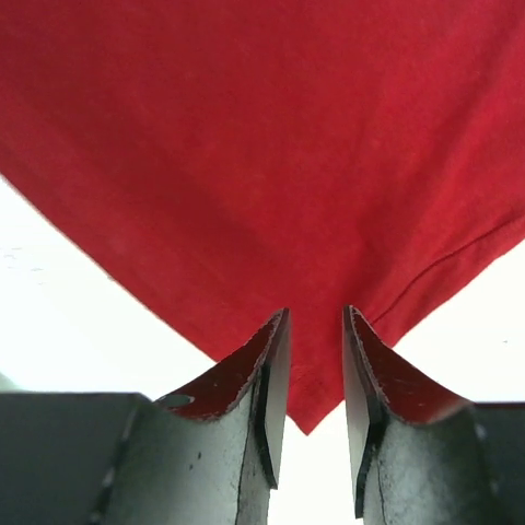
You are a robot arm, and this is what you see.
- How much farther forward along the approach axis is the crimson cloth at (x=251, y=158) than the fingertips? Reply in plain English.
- Approximately 7.3 centimeters.
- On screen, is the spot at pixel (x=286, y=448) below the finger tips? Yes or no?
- Yes.
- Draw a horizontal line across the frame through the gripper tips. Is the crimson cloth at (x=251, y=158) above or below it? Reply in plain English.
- The crimson cloth at (x=251, y=158) appears above the gripper tips in the frame.
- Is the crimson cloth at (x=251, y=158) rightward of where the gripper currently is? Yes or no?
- No.
